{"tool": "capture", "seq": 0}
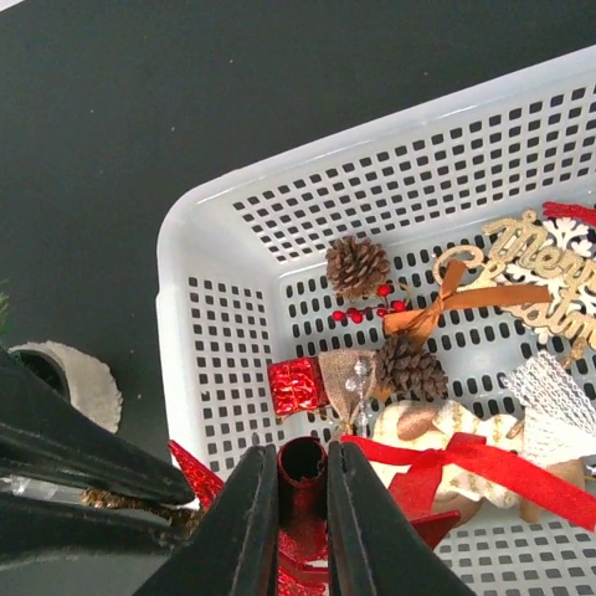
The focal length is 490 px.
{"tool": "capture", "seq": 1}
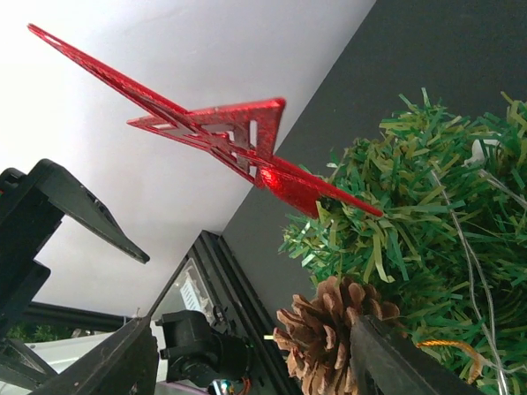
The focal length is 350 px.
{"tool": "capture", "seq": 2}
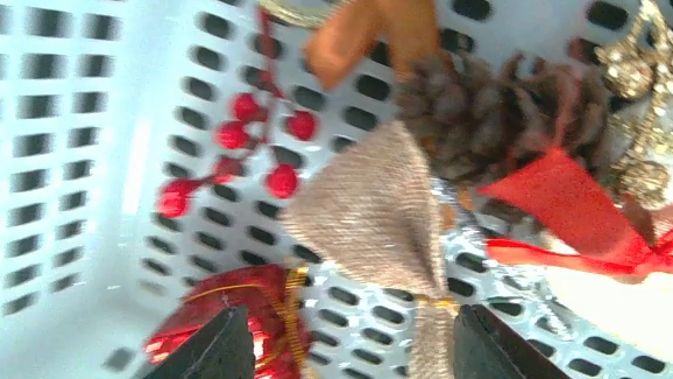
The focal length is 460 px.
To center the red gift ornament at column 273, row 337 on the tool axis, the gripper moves 2.4 cm left and 3.3 cm down.
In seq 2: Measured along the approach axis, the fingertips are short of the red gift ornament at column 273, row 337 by 2.9 cm.
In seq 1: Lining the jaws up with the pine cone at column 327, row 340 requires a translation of 2.3 cm right and 1.0 cm down.
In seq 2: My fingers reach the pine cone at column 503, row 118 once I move 3.0 cm right, 4.0 cm up and 1.8 cm forward.
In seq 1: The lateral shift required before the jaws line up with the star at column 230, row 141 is 0.7 cm left.
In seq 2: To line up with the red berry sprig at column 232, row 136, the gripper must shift left.
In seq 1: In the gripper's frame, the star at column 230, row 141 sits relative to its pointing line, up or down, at 4.9 cm up.
